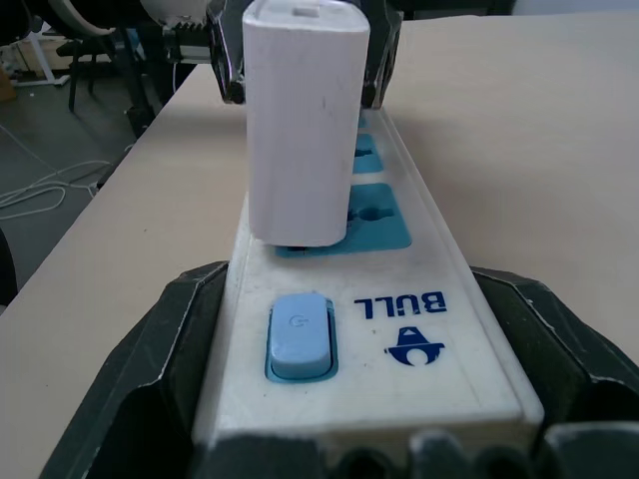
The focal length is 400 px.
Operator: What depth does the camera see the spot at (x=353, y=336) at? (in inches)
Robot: 2.8 inches from the camera.
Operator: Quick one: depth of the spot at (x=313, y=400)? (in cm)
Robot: About 6.3 centimetres from the camera.
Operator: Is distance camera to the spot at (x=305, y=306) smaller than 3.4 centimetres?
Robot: No
